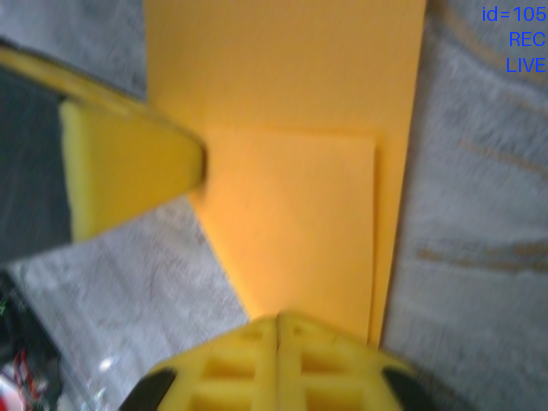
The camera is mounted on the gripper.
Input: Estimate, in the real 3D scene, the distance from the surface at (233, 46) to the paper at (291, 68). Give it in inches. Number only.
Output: 0.8
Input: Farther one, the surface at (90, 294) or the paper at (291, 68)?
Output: surface at (90, 294)
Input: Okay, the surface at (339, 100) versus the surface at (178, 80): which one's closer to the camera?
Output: surface at (339, 100)
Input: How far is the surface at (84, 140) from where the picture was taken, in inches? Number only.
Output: 3.1
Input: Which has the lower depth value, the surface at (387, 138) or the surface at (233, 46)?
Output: surface at (387, 138)
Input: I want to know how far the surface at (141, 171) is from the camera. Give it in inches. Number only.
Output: 3.5
